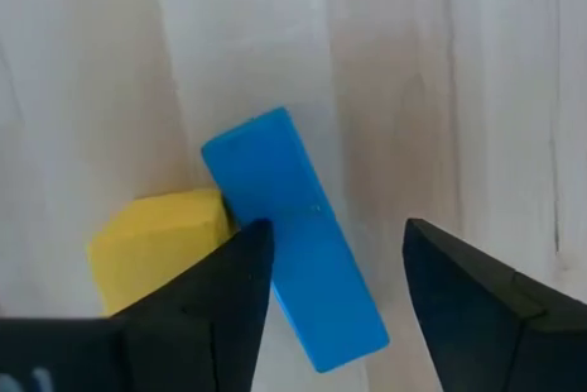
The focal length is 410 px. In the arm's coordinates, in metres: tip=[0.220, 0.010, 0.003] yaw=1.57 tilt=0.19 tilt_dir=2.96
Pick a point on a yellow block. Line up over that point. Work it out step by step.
Yellow block: at (157, 259)
Going straight down, the gripper lands at: (340, 238)
Offset right in the picture ≈ -0.044 m
Offset up in the picture ≈ 0.000 m
Picture right, in the arm's axes = (cos(yaw), sin(yaw)) = (cos(1.57), sin(1.57)) = (0.001, 1.000)
Picture up, in the arm's axes = (-sin(yaw), cos(yaw)) = (-1.000, 0.001)
Move = offset right × picture right + offset up × picture up = -0.044 × (0.001, 1.000) + 0.000 × (-1.000, 0.001) = (0.000, -0.044) m
Goal = tip + move = (0.220, 0.010) + (0.000, -0.044) = (0.220, -0.034) m
Length of the move = √(0.000² + (-0.044)²) = 0.044 m
Lined up to begin with (within 0.02 m)? 0.044 ≥ 0.02, so no
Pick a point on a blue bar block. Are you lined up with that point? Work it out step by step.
Blue bar block: at (292, 238)
Going straight down, the gripper lands at: (340, 238)
Offset right in the picture ≈ -0.013 m
Offset up in the picture ≈ 0.001 m
Picture right, in the arm's axes = (cos(yaw), sin(yaw)) = (cos(1.57), sin(1.57)) = (0.001, 1.000)
Picture up, in the arm's axes = (-sin(yaw), cos(yaw)) = (-1.000, 0.001)
Move = offset right × picture right + offset up × picture up = -0.013 × (0.001, 1.000) + 0.001 × (-1.000, 0.001) = (-0.001, -0.013) m
Goal = tip + move = (0.220, 0.010) + (-0.001, -0.013) = (0.219, -0.003) m
Length of the move = √((-0.001)² + (-0.013)²) = 0.013 m
Lined up (within 0.02 m)? 0.013 < 0.02, so yes
